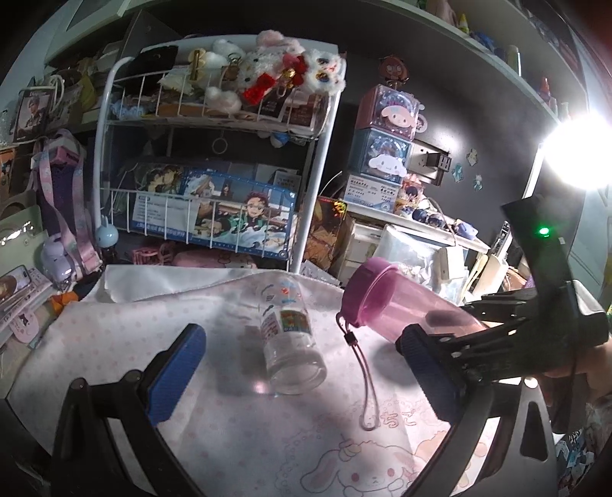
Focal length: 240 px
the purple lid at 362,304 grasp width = 44 mm.
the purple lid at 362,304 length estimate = 72 mm.
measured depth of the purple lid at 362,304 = 213 mm.
